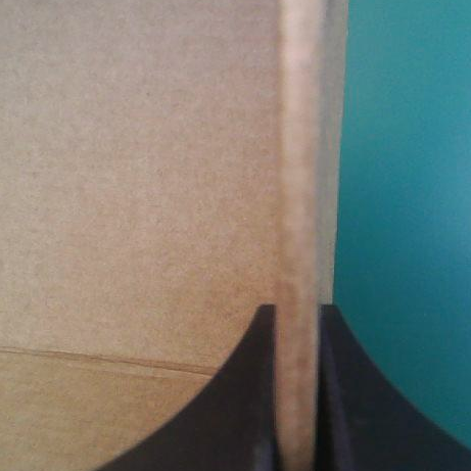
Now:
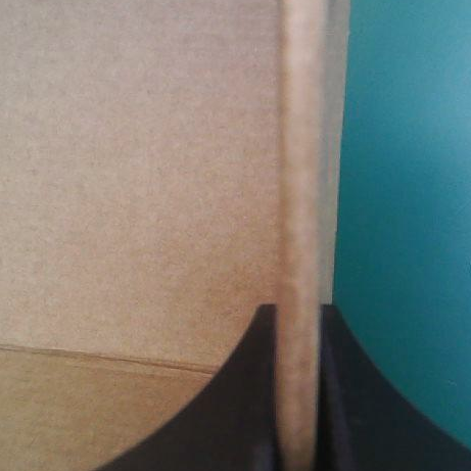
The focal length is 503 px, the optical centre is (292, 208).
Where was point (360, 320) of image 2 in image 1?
[427, 360]
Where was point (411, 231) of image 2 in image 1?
out of view
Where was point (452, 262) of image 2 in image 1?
out of view
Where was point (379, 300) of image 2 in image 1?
[445, 343]
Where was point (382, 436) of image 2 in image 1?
on the gripper
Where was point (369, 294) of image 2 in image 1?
[436, 337]
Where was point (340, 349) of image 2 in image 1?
on the gripper
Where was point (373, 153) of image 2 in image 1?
[441, 214]
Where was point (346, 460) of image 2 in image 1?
on the gripper
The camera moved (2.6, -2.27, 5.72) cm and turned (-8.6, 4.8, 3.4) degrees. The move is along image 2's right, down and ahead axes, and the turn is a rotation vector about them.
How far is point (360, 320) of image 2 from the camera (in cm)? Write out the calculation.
Match in image 1: (427, 360)
Lens distortion: small
Without the rotation = (427, 360) rotated by (8.6, -4.8, -3.4) degrees = (385, 272)
Shift in y = 272 - 320 = -48 px
Pixels from centre = 272 - 208 = 64 px
Depth = (focal length · move down - pixels from centre · move ahead) / shift = (503 · (-2.27) - 64 · 5.72) / (-48) = (-1141.81 - 366.08) / (-48) = -1507.89 / (-48) = 31.4 cm
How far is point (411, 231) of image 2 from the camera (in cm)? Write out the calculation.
Match in image 1: out of view, so can't triangulate
Estimated depth ≈ 30.9 cm
